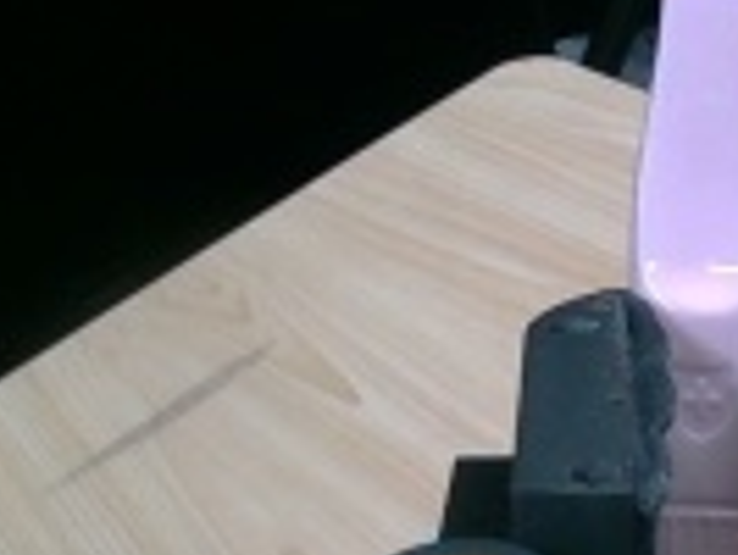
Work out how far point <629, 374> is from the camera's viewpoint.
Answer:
8.4 cm.
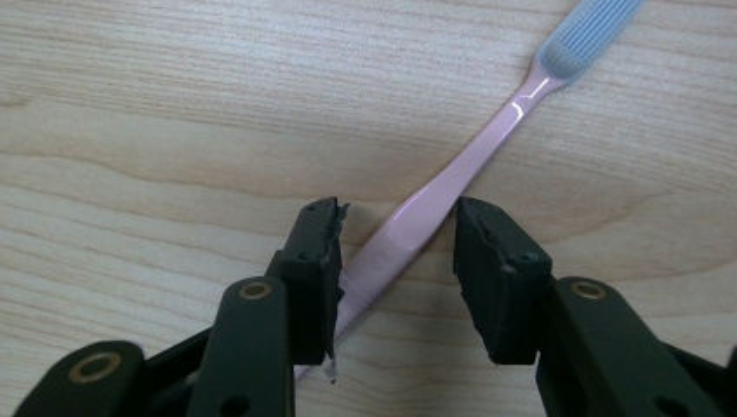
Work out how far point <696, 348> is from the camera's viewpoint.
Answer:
10.6 cm.
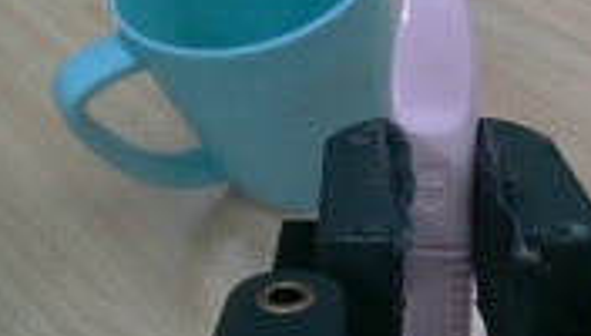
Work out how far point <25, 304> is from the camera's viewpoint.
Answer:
29.5 cm.
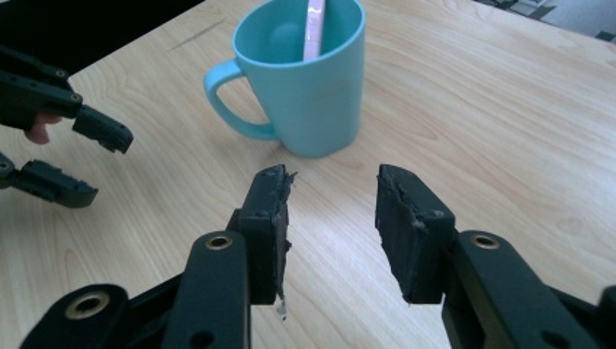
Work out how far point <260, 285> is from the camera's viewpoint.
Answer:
7.7 cm.
